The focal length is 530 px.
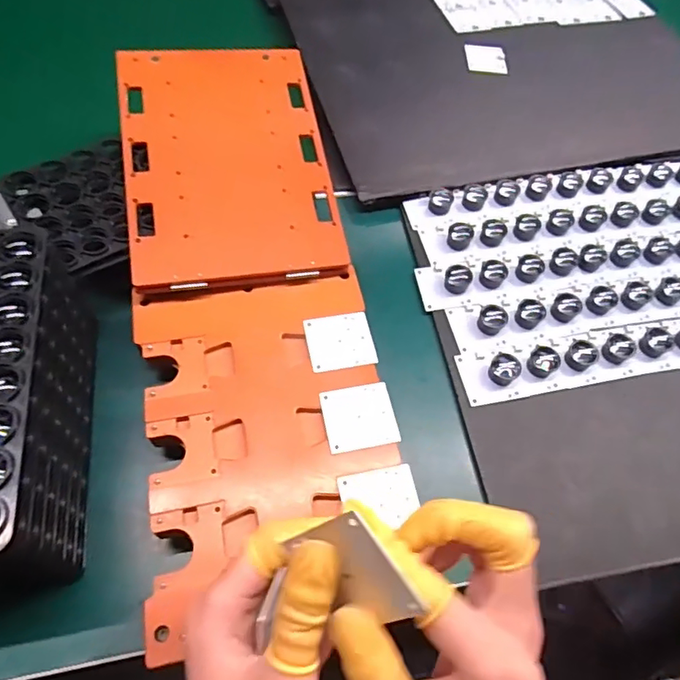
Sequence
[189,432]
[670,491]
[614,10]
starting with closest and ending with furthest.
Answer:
[189,432]
[670,491]
[614,10]

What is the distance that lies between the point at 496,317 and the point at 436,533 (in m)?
0.242

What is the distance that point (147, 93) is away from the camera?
441 mm

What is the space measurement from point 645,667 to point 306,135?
906mm

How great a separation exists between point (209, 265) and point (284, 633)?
0.264 m

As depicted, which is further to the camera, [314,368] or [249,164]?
[249,164]

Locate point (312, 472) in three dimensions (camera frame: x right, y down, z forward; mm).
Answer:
(-18, 85, 338)

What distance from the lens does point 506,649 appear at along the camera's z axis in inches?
7.94

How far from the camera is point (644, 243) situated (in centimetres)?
48.9

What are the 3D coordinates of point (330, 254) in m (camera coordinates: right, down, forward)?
(-0.007, -0.067, 0.409)

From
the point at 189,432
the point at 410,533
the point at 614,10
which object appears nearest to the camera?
the point at 410,533

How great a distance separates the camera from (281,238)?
16.06 inches

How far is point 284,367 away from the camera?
375 millimetres

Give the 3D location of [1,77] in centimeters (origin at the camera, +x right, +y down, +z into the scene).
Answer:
(-45.8, -35.5, 71.2)

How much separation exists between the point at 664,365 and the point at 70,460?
1.464 feet

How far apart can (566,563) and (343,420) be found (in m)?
0.176

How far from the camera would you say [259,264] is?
0.397 meters

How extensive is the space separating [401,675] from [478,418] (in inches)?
8.86

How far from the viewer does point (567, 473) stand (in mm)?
387

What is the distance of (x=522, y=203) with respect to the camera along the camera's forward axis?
19.88 inches

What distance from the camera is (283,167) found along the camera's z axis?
0.434m

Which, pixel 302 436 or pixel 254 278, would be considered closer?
pixel 302 436

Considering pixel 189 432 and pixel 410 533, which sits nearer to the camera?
pixel 410 533
